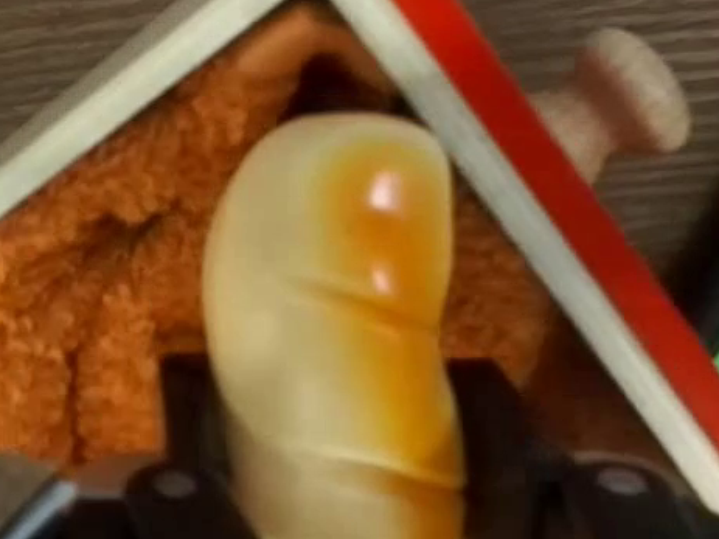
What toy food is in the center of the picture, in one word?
Bread

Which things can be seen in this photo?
A shiny cream and golden toy bread roll, a box-like frame with a red side, a fuzzy orange-brown material, a rounded light wooden knob, dark gripper parts and a wood-grain surface.

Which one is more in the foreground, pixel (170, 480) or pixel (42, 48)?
Pixel (170, 480).

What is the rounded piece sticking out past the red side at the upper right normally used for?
It looks like a knob or handle, which is normally used for gripping by hand.

